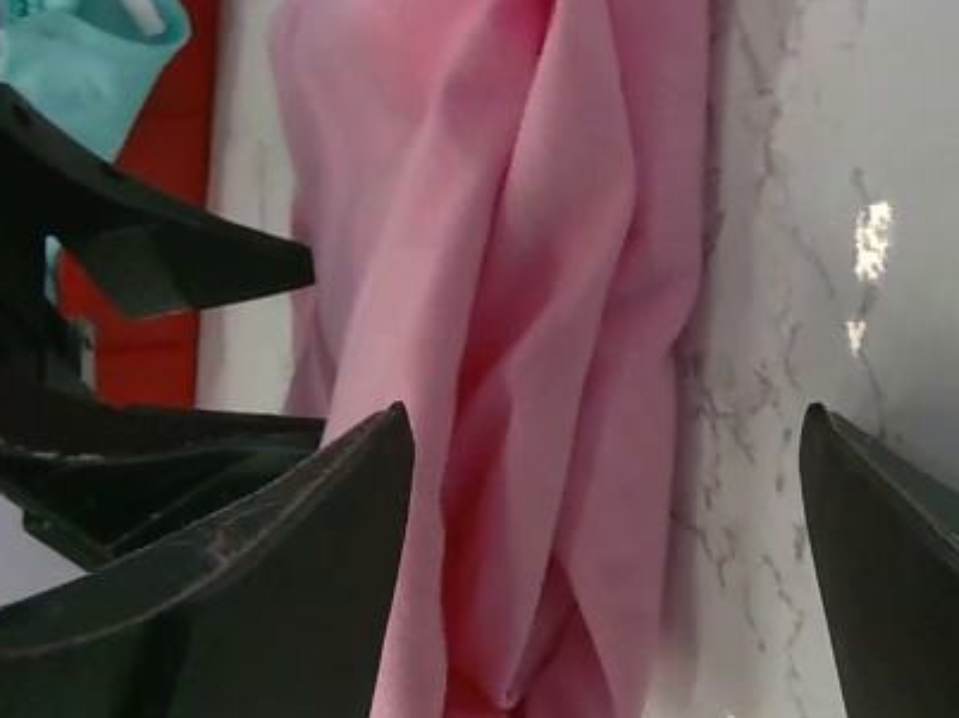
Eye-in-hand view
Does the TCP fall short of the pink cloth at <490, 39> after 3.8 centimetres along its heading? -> Yes.
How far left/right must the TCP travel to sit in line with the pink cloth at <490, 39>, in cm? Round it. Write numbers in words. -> Left by two centimetres.
